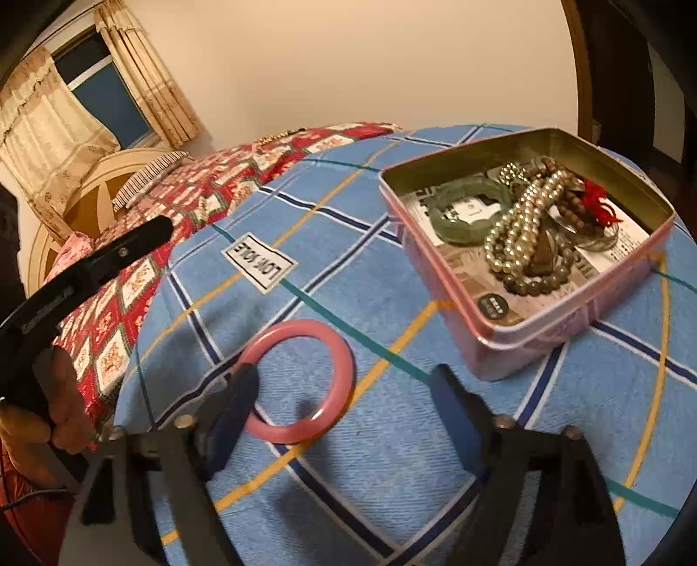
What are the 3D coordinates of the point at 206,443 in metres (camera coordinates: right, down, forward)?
(-0.040, 0.044, 0.064)

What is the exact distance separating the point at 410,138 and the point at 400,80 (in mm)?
1137

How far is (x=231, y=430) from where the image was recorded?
79 mm

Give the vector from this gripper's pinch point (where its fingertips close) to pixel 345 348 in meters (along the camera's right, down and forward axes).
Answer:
(0.002, -0.007, 0.021)

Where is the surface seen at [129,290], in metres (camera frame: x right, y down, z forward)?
(-0.342, -0.011, 0.333)

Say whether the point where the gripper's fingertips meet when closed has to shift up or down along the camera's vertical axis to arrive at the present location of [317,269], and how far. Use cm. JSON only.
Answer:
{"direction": "up", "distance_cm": 5.8}

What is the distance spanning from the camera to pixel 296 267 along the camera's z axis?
213 mm

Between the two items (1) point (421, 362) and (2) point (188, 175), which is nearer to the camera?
(1) point (421, 362)

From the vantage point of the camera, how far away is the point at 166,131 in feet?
4.71

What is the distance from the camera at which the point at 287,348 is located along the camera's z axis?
16.3 cm

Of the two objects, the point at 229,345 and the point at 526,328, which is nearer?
the point at 526,328

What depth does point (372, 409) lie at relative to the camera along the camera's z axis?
0.12m

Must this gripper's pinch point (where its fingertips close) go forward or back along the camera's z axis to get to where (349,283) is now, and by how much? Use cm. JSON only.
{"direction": "forward", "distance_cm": 5.5}

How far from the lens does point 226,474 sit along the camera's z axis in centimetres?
11.7

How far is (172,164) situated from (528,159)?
6.318ft

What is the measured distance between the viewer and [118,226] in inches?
41.01

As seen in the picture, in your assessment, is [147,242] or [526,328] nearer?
[526,328]

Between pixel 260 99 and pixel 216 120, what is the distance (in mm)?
478

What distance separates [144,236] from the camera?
12.3 centimetres

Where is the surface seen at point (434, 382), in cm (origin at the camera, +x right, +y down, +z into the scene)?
(4.0, 3.6, 10.4)

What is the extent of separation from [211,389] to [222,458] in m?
0.10

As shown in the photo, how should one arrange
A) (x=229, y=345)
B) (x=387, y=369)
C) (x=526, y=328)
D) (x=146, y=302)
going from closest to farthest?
1. (x=526, y=328)
2. (x=387, y=369)
3. (x=229, y=345)
4. (x=146, y=302)

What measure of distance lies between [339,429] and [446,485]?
6.0 cm

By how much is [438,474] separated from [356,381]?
0.07 meters

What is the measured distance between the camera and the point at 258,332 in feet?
0.59

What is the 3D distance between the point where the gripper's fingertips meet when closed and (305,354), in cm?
3.5

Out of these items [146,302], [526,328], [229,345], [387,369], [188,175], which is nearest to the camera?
[526,328]
